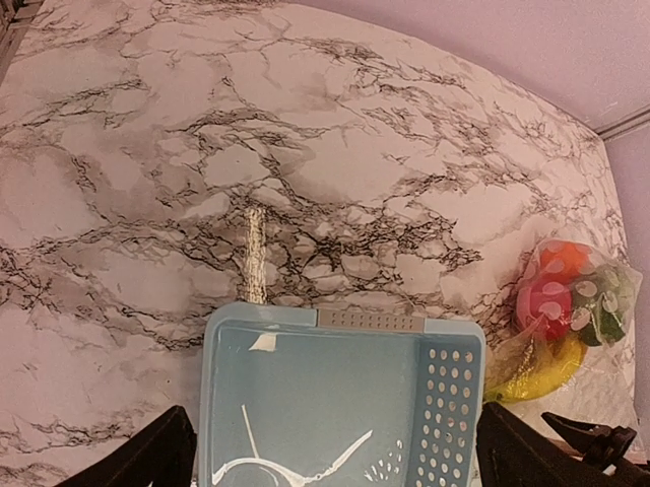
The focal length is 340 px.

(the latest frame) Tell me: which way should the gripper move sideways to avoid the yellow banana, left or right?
Left
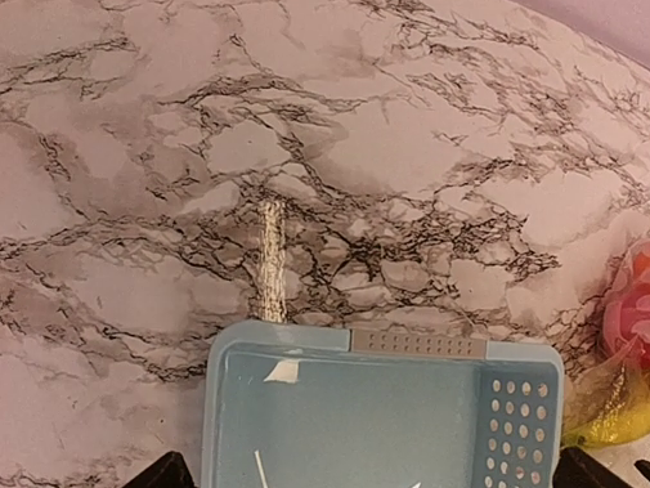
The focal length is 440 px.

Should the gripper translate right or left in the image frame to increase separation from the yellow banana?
Left
